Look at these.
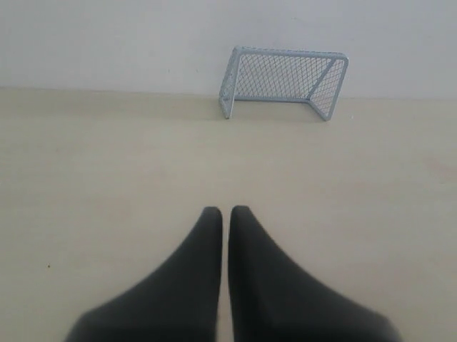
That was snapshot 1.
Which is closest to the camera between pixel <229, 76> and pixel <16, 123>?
Pixel <16, 123>
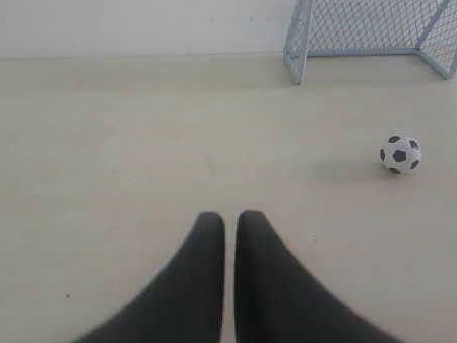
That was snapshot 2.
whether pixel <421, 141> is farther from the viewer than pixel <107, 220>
Yes
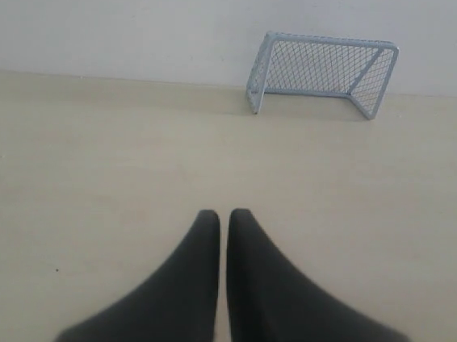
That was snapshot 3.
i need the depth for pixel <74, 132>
507 mm
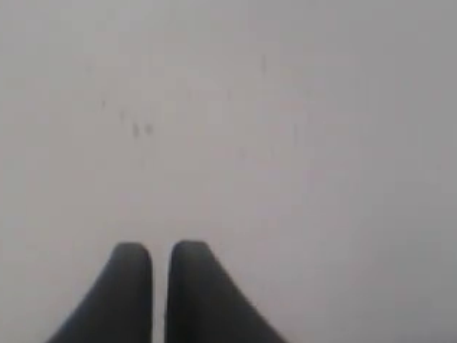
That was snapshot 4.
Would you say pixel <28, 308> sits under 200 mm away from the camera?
No
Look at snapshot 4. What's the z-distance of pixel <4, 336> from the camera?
534 mm
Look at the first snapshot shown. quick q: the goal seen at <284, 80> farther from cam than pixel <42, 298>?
Yes
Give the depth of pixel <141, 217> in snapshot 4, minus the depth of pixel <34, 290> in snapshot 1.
224 mm
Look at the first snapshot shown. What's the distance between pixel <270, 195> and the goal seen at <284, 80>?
339 mm
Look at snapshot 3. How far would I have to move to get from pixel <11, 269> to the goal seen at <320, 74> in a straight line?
567 mm
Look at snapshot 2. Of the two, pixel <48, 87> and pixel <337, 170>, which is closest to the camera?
Pixel <337, 170>
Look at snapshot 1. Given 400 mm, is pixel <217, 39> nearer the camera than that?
No
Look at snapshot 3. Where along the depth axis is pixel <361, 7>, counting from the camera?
664 mm
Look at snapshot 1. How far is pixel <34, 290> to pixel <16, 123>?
316 mm
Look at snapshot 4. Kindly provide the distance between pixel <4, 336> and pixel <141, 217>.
141 mm
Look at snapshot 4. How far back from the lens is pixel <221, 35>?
476 mm
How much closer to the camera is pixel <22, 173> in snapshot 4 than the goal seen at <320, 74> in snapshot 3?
220 mm
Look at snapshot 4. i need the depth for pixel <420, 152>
550 mm
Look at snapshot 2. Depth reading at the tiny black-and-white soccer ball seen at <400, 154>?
444 mm
